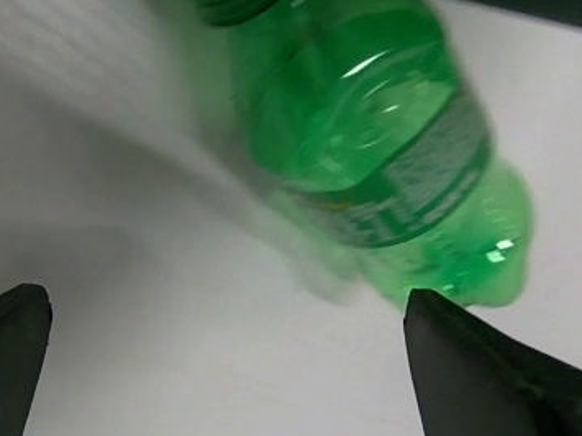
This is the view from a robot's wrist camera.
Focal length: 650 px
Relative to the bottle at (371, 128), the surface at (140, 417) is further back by 5.9 cm.
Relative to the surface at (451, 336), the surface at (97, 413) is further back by 8.7 cm.
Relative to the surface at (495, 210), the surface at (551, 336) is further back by 19.5 cm.
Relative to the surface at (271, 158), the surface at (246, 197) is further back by 4.8 cm.
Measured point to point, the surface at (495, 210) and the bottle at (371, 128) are 6.8 cm apart.
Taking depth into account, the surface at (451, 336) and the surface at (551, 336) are 31.5 cm apart.
